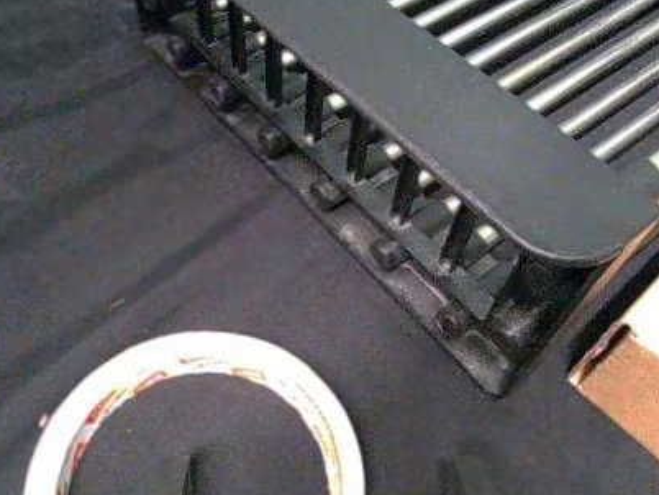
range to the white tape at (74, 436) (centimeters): 18
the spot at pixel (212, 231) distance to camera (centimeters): 23
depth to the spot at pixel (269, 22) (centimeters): 16
